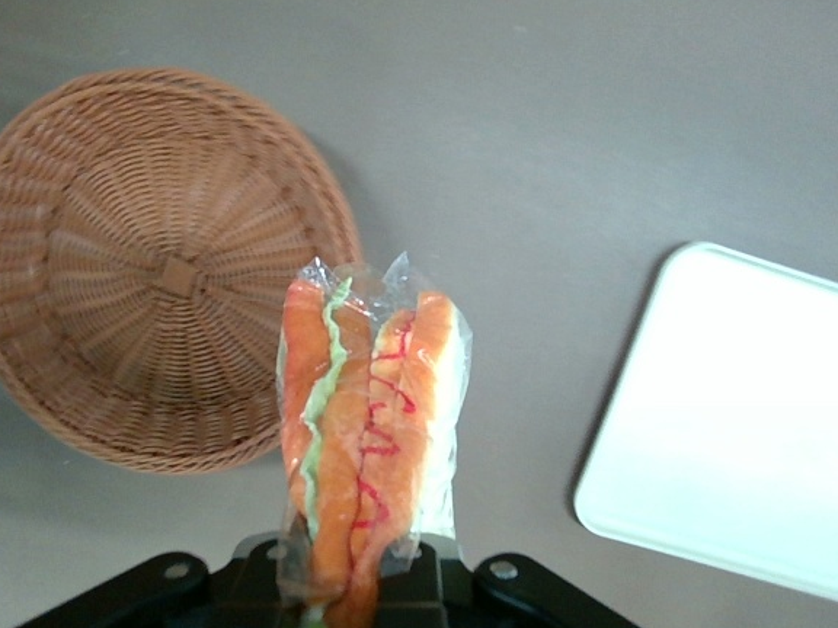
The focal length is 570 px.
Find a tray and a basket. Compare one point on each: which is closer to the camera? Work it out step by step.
Tray: pixel (749, 420), depth ≈ 48.5 cm
Basket: pixel (137, 259), depth ≈ 43.8 cm
Comparison: 43.8 < 48.5
Closer: basket
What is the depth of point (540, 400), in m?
0.482
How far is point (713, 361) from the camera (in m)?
0.474
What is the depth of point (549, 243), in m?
0.456
